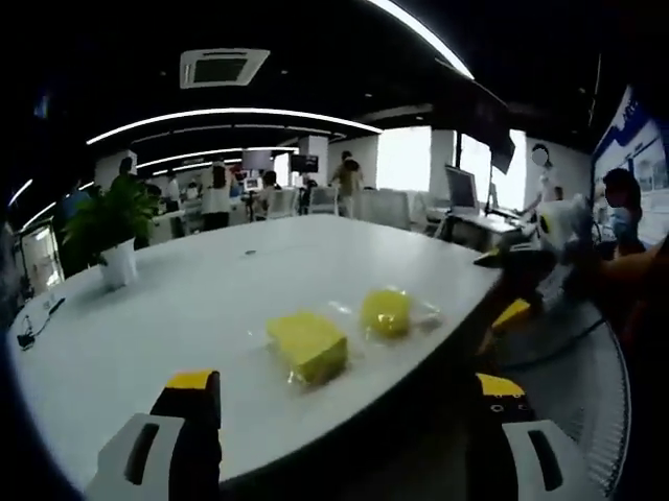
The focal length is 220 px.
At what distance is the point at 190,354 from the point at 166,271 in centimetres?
42.8

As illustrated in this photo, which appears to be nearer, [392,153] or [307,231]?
[307,231]

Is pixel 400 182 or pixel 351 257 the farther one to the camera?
pixel 400 182

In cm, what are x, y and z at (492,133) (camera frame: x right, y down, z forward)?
(75.4, -71.7, 77.5)

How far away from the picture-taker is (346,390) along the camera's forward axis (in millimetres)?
222

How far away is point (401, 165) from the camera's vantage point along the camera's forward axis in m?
4.82

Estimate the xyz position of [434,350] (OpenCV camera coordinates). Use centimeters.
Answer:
(12.5, 11.0, 28.3)

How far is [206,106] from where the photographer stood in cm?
239.5

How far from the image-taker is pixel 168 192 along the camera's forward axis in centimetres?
295.0

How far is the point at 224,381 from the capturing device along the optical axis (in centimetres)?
21.4

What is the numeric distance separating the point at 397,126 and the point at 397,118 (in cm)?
49.5

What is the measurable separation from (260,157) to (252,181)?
423 millimetres

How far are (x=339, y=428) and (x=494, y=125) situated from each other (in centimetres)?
134.6

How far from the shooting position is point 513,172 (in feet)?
9.95

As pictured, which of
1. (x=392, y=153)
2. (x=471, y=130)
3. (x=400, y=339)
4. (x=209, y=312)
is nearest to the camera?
(x=400, y=339)

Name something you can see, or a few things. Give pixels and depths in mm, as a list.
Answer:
- table [209,303]: 375 mm

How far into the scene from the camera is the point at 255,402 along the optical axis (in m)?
0.20

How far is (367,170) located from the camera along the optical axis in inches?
215.86
